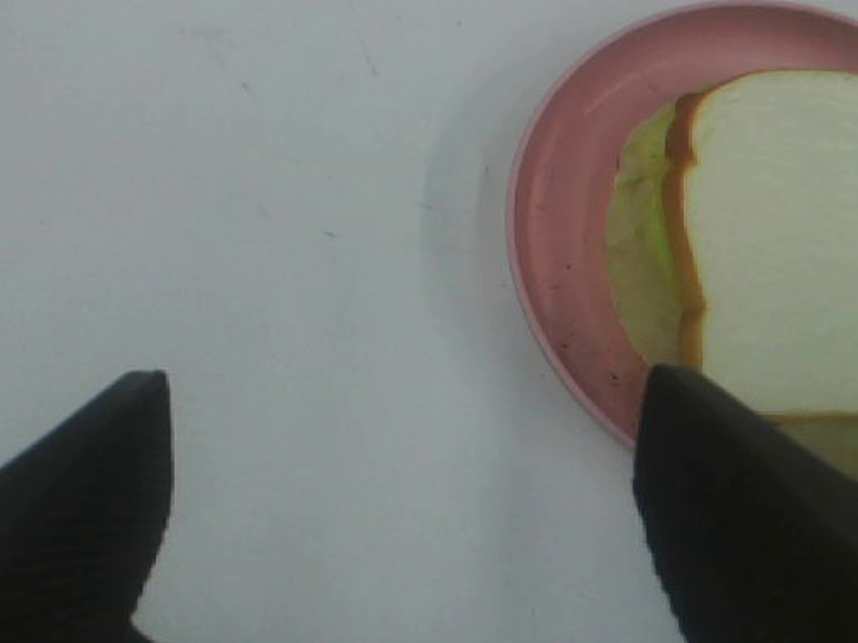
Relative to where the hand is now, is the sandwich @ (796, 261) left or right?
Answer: Right, that's it.
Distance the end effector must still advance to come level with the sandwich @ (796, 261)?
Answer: Still 17.3 centimeters.
